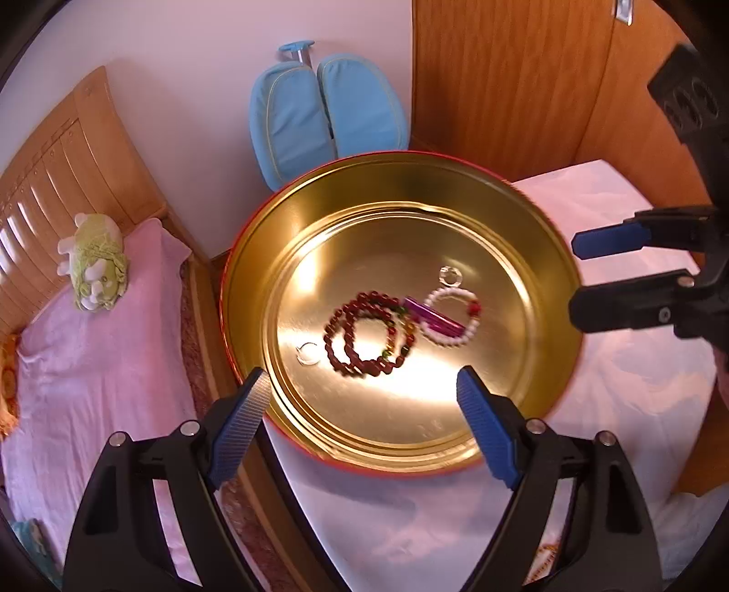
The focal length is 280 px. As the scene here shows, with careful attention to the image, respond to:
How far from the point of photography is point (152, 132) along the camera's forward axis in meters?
0.601

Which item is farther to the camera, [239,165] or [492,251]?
[239,165]

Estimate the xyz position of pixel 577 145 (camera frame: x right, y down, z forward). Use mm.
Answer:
(564, -400, 480)

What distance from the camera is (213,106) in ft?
2.171

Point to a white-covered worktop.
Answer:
(638, 387)

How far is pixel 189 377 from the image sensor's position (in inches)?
23.06

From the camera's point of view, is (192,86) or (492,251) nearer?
(492,251)

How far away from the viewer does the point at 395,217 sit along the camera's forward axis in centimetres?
30.7

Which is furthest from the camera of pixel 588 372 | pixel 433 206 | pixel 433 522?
pixel 433 206

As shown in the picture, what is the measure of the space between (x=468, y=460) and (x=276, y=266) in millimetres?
235

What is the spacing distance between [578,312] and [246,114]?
1043 millimetres

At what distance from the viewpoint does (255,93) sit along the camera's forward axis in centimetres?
51.1

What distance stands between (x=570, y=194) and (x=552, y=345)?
0.309 m

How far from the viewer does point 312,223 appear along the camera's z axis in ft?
0.941

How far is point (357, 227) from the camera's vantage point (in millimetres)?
302

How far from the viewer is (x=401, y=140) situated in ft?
2.320

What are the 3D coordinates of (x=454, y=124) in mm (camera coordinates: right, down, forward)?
(348, -658, 866)

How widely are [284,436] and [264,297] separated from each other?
0.154 metres
